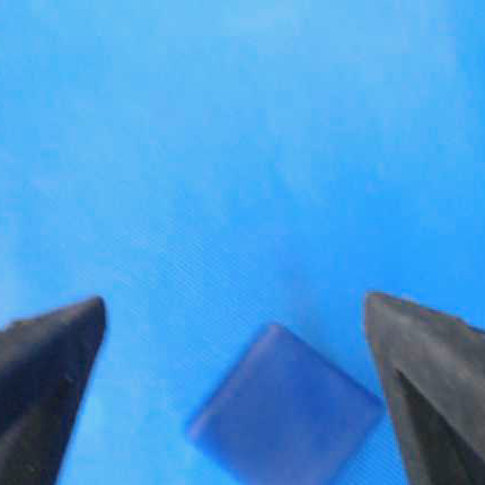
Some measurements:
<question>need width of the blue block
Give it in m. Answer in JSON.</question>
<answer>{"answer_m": 0.035}</answer>
